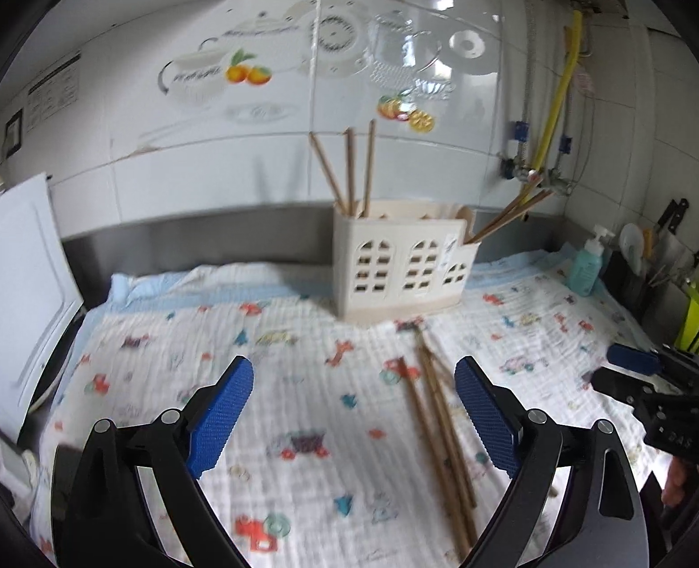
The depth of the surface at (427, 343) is 325 millimeters.
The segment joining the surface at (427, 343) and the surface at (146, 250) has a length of 449 millimeters.
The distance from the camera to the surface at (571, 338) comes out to 334 millimeters.
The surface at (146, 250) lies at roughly 358 millimeters from the camera.
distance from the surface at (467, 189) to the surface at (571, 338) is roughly 331 millimeters
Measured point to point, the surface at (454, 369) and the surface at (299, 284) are 250 millimeters apart.
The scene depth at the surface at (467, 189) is 466 millimeters.
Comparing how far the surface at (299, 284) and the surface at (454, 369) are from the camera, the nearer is the surface at (454, 369).
